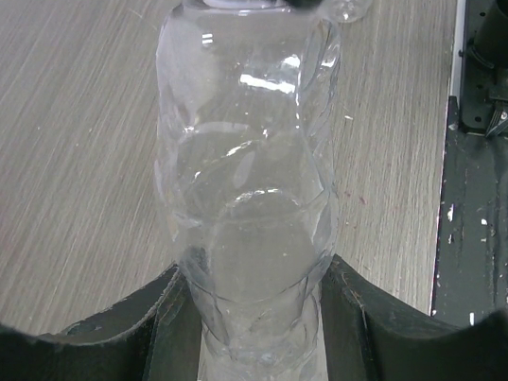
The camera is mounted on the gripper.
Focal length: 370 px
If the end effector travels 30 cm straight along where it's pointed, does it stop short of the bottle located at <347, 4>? Yes.
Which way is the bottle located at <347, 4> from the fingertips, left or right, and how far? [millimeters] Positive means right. +96
